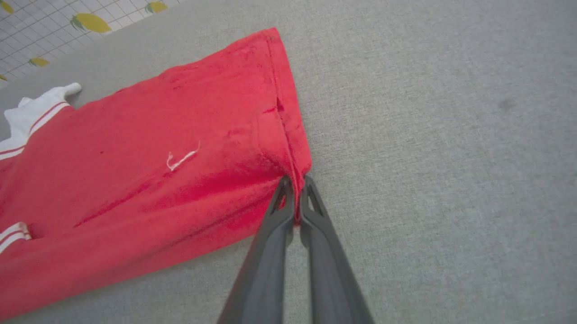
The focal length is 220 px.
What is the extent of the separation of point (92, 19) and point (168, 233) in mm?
1025

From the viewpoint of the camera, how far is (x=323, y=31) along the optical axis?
234 mm

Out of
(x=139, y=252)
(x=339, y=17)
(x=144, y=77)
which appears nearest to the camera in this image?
(x=139, y=252)

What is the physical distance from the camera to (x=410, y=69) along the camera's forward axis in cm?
20.0

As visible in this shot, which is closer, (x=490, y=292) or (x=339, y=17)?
(x=490, y=292)

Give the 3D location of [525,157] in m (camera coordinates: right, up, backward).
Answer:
(0.176, 0.003, -0.159)

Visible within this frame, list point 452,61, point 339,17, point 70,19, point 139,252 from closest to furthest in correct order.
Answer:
point 139,252
point 452,61
point 339,17
point 70,19

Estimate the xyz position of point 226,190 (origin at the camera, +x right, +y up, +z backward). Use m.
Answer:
(-0.049, -0.023, -0.174)

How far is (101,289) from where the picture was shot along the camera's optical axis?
0.625 feet

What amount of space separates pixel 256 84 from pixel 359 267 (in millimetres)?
178

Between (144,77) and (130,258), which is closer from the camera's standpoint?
(130,258)

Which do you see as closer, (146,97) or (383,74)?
(383,74)

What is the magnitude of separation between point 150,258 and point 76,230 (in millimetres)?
82

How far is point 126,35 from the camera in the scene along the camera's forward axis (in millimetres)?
334

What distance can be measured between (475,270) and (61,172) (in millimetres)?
387

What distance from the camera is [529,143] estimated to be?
16.1 centimetres

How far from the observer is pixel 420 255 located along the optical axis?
15.3 cm

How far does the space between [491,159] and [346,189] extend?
0.364ft

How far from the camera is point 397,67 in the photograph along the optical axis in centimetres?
20.2

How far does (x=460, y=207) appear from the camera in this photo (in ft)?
0.520

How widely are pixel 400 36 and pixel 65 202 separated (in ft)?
1.221

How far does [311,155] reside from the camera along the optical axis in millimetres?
184

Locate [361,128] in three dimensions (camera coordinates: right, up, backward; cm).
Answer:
(6.0, 2.8, -18.6)
